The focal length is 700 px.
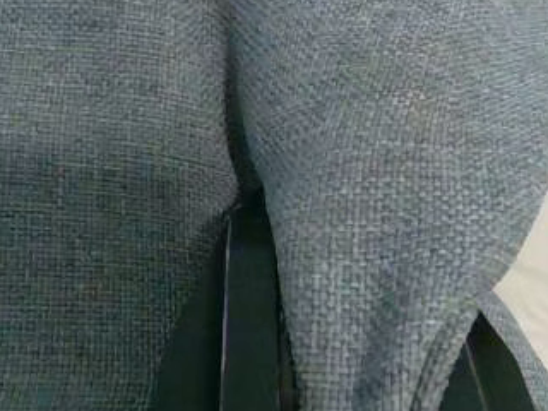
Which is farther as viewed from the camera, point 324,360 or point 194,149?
point 194,149

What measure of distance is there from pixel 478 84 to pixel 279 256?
3.2 cm

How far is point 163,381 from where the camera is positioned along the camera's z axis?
0.226 feet

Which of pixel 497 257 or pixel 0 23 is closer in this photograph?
pixel 497 257

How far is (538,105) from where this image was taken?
0.09 meters

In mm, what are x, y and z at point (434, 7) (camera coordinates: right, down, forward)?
(21, -26, 89)

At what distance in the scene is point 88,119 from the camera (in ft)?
0.32

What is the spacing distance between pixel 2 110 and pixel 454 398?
0.07m

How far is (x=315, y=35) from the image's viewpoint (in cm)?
9.0

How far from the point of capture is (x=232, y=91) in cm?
10.2

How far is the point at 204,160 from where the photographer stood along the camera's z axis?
3.91 inches

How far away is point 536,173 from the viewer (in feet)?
0.27

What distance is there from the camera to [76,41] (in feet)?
0.33

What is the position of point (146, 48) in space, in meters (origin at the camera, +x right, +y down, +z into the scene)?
(-0.019, -0.023, 0.101)

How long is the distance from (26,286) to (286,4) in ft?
0.17

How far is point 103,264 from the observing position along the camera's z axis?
0.09 m

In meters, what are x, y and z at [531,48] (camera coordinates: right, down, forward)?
(0.035, -0.021, 0.093)

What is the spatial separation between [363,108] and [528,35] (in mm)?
31

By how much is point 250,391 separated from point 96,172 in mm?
42

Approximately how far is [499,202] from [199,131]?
0.143 feet

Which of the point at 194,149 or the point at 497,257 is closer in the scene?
the point at 497,257
